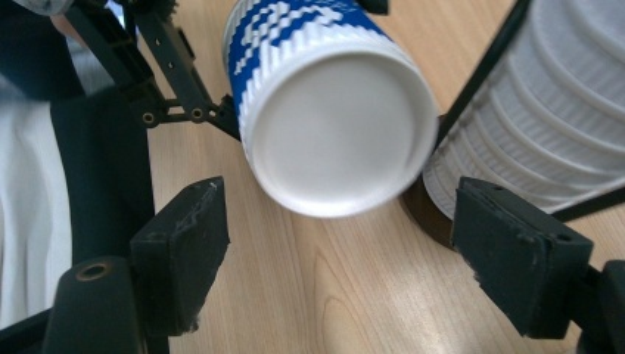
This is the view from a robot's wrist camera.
Give an estimate of the distance between the surface at (137, 167) and the surface at (43, 207).
(A) 0.083m
(B) 0.052m
Answer:
(A)
What's the distance between the surface at (487, 74) and the surface at (230, 108)?
(A) 0.068m
(B) 0.024m
(C) 0.114m
(D) 0.040m
Answer:
(C)
Tell me if the surface at (43, 207) is farther away than the surface at (612, 251).
(A) No
(B) Yes
Answer:
(B)
distance camera the surface at (22, 254)
(A) 0.132m
(B) 0.257m
Answer:
(B)
I want to know how far the surface at (612, 251) is from the surface at (22, 254).
(A) 0.436m
(B) 0.796m
Answer:
(A)
how far away is the surface at (532, 233) from the camera in this shot
(A) 0.101m
(B) 0.152m
(C) 0.230m
(D) 0.067m
Answer:
(D)
The surface at (137, 167) is how far from the camera?
(A) 0.309m
(B) 0.564m
Answer:
(A)
